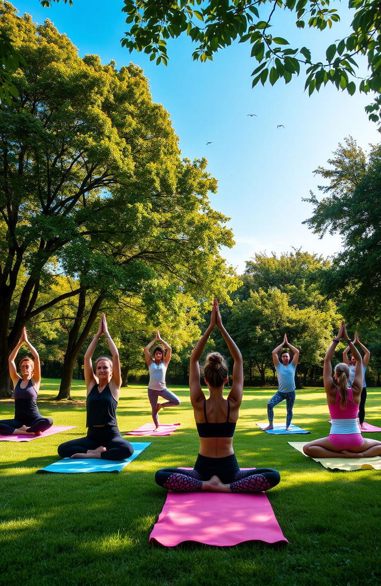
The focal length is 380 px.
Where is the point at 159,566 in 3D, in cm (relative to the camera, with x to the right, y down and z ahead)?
(-20, 178, 246)

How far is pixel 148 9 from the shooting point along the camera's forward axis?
4.63 metres

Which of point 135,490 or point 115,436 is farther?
point 115,436

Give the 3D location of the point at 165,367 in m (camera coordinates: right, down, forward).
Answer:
(-0.62, 1.88, 9.45)

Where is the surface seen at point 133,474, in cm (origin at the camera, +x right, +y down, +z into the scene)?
(-71, 226, 467)

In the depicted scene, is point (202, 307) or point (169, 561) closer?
point (169, 561)

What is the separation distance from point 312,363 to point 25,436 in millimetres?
29051

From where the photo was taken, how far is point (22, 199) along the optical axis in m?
14.5

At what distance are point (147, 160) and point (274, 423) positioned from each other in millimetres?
10629

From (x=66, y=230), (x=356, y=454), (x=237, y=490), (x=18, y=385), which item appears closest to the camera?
(x=237, y=490)

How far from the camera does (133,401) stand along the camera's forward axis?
19.4m

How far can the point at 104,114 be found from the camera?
1320 cm

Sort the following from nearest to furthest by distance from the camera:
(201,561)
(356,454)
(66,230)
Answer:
(201,561) → (356,454) → (66,230)

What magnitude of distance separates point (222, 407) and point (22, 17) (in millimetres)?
17131

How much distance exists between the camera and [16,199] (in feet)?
45.6

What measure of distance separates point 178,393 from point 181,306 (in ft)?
39.8

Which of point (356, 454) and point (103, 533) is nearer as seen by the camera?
point (103, 533)

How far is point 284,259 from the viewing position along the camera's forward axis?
151ft

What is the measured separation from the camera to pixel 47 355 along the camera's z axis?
3653cm

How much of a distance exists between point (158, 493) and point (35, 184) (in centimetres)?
1327

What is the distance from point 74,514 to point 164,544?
3.33 ft

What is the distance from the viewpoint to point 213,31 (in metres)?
4.18

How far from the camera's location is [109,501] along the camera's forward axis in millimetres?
3641
